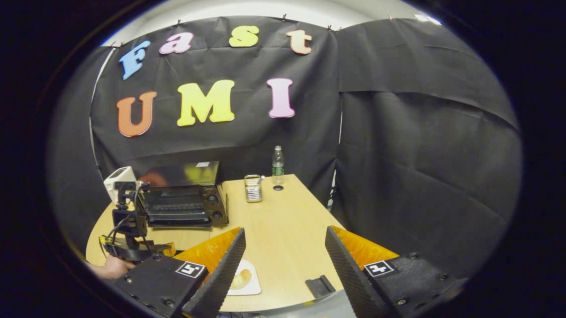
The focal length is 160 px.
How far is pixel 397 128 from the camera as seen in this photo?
70.5cm

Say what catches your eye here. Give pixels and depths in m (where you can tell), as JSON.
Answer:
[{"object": "water bottle", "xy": [277, 163]}, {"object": "pastry", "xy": [240, 279], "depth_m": 0.280}, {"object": "oven", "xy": [183, 199], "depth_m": 0.524}]

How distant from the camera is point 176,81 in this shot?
2.342 ft

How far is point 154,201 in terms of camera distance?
0.472 meters

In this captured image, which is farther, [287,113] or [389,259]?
[287,113]

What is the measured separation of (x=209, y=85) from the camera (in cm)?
81.7

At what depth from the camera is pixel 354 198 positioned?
1083 millimetres

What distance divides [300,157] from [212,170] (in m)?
0.731

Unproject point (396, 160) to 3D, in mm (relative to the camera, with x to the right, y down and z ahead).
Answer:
(635, 2, 737)

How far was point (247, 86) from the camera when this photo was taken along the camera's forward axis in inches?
35.77

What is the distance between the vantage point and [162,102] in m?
0.708

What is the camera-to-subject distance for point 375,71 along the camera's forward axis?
29.35 inches

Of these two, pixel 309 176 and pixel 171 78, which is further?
pixel 309 176

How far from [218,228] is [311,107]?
3.394ft

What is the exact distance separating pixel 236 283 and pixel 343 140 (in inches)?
47.30

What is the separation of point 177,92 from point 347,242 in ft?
3.585

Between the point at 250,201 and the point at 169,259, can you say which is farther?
the point at 250,201

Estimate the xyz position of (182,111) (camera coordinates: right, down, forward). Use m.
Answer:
(-0.608, -0.337, 0.793)
